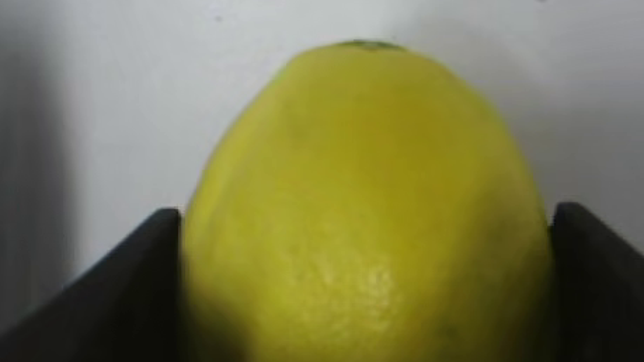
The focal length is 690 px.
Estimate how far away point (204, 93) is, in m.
0.16
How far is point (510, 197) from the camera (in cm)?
10.0
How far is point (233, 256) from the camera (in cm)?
9.3
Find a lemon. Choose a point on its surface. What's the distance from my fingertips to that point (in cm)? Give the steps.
Where the fingertips would meet: pixel (372, 266), depth ≈ 12.1 cm
Lemon: pixel (368, 267), depth ≈ 8.6 cm
Forward = object depth - fingertip depth = 8.6 - 12.1 = -3.5 cm
Right of the fingertips ≈ 0.0 cm
Down from the fingertips ≈ -0.7 cm
Total distance = sqrt(forward^2 + right^2 + down^2) = sqrt((-3.5)^2 + 0.0^2 + (-0.7)^2) = 3.6 cm
